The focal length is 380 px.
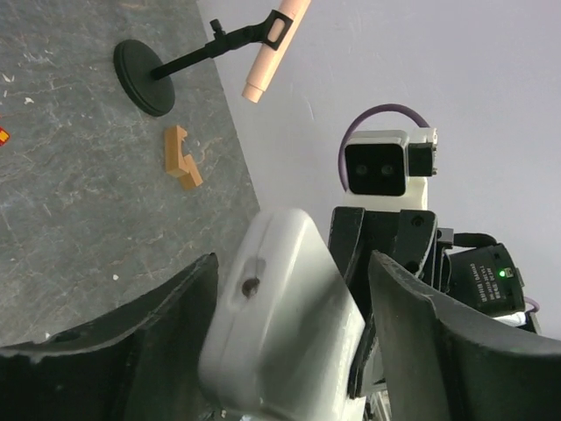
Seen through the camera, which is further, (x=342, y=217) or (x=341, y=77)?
(x=341, y=77)

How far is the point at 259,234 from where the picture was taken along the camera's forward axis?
0.102 meters

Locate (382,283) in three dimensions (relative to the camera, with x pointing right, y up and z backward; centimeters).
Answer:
(3.9, -2.8, -14.3)

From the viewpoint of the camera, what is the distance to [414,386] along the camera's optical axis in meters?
0.109

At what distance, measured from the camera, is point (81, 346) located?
70 millimetres

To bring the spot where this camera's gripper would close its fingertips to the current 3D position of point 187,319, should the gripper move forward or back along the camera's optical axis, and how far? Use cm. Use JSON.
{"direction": "back", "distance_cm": 2.6}

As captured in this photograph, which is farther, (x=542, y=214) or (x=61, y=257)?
(x=542, y=214)

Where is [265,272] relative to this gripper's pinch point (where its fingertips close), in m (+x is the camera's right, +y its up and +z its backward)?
(-0.009, 0.004, 0.054)

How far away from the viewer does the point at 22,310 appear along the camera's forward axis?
0.331 m

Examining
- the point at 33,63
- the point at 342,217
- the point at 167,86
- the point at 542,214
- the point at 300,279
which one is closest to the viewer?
the point at 300,279

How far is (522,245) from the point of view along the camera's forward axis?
2.493 feet

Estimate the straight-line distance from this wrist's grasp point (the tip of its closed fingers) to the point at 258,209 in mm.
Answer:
714

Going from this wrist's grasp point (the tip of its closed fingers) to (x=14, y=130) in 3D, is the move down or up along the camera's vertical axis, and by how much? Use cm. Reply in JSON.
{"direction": "up", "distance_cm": 9.6}

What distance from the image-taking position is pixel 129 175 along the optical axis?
50.1 centimetres

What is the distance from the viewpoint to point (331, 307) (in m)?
0.128

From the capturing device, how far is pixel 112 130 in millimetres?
494

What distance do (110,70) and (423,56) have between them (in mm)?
597

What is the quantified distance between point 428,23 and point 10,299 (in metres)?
0.822

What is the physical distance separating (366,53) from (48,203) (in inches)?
26.63

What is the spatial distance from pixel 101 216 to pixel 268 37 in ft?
1.029

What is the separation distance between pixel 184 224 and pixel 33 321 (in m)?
0.267

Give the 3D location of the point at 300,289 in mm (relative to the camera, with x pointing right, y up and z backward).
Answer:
(6, -22, -104)

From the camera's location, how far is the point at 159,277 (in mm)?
499

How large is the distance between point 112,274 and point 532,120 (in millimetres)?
788

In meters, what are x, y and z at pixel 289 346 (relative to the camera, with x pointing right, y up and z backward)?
(0.003, -0.036, -0.100)

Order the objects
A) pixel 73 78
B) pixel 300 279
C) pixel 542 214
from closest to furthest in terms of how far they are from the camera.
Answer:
pixel 300 279 → pixel 73 78 → pixel 542 214

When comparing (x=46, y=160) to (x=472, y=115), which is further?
(x=472, y=115)
